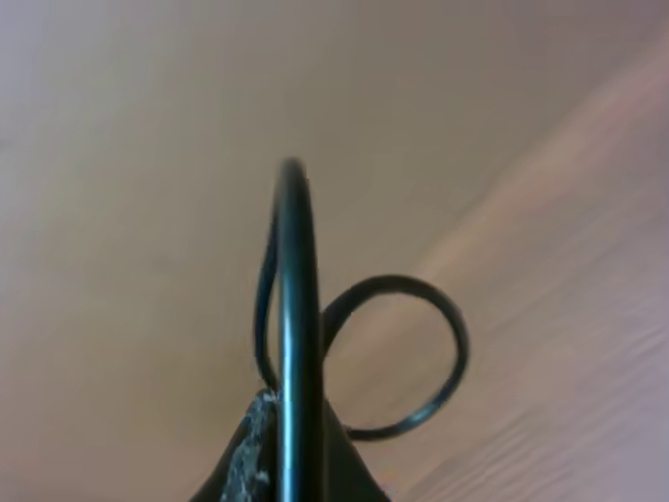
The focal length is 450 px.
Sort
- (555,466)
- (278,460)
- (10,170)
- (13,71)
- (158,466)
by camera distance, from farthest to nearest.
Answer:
(158,466)
(10,170)
(13,71)
(555,466)
(278,460)

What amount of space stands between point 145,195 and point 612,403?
48.8cm

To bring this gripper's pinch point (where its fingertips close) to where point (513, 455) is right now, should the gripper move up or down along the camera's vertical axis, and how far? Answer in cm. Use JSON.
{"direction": "down", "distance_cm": 13.7}

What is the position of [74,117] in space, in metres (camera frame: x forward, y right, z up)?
(0.445, -0.267, 0.137)

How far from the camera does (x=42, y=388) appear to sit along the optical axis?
0.697 meters

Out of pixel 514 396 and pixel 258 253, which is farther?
pixel 258 253

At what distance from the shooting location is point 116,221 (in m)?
0.526

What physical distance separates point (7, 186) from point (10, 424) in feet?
1.656

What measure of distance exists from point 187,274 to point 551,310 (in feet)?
1.397

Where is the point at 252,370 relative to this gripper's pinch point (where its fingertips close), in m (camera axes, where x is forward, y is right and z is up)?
(0.632, -0.126, -0.158)

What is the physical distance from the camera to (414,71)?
0.470 meters

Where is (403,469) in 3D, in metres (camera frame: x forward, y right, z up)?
(0.481, 0.072, -0.229)

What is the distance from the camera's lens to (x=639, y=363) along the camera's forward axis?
344mm

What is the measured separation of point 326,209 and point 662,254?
0.330 metres

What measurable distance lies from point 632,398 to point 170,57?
48.0 cm

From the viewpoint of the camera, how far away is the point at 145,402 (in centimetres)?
74.7

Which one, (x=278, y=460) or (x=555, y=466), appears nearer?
(x=278, y=460)

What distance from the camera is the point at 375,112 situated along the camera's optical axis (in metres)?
0.491

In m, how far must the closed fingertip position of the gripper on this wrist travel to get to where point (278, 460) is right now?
0.030

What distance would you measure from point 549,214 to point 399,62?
8.45 inches

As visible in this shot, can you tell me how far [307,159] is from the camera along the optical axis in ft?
1.684

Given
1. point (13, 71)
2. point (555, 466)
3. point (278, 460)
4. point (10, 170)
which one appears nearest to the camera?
point (278, 460)

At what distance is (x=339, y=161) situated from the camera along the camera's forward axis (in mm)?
519

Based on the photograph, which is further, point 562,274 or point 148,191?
point 148,191

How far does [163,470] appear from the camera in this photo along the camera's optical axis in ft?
2.931

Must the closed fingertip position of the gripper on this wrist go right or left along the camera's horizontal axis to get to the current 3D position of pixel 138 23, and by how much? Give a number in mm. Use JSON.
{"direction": "left", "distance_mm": 173}

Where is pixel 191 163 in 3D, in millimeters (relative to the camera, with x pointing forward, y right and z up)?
(496, -160, 98)
